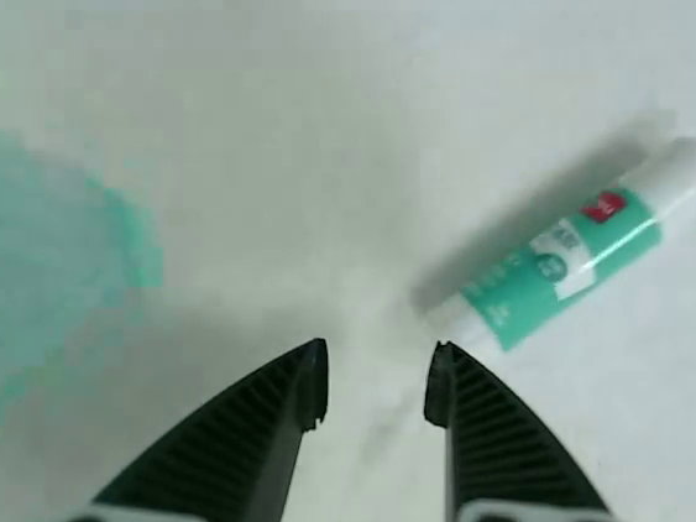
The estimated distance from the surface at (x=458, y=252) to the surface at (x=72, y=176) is 11.3 centimeters.
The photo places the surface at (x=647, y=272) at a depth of 17.5 centimeters.
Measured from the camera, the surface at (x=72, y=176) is 15.8 centimeters away.
